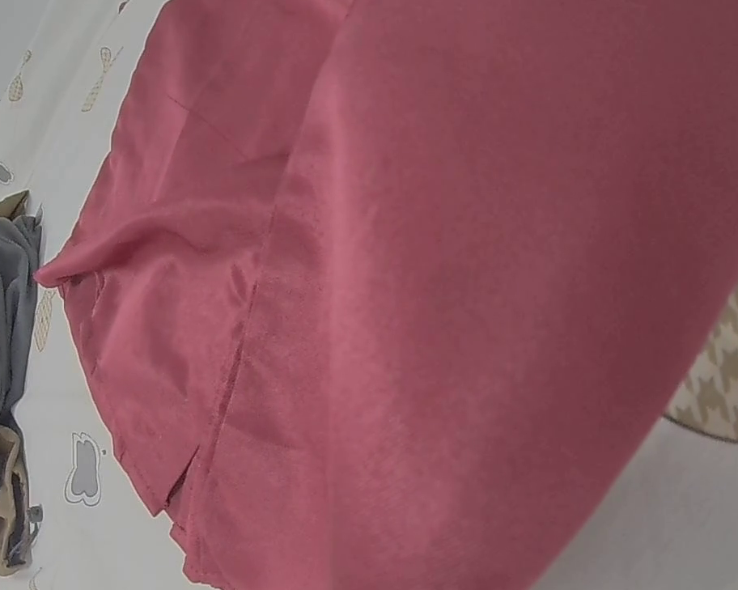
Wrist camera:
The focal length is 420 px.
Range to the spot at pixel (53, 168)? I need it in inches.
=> 16.7 in, roughly.
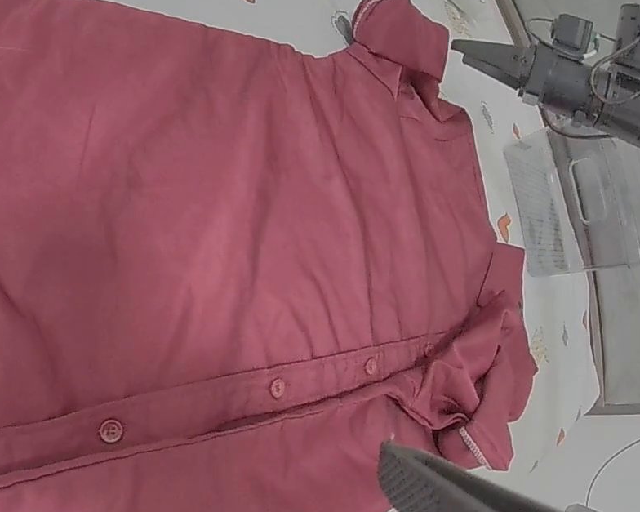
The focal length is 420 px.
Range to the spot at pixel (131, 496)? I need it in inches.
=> 6.4 in, roughly.
